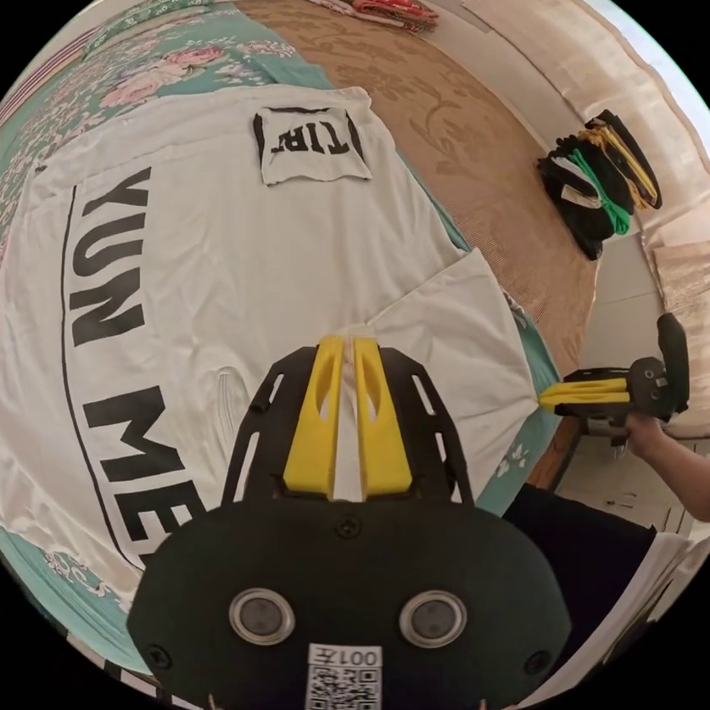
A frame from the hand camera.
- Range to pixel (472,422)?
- 26.4 cm
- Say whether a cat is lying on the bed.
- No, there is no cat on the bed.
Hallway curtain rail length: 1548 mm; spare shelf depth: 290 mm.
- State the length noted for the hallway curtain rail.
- 1548 mm
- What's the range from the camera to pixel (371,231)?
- 25.9 cm
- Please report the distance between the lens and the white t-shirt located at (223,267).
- 19.8 cm
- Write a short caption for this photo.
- Two handheld grippers handling a garment on a bed
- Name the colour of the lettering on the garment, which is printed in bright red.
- The lettering on the garment is black, not bright red.
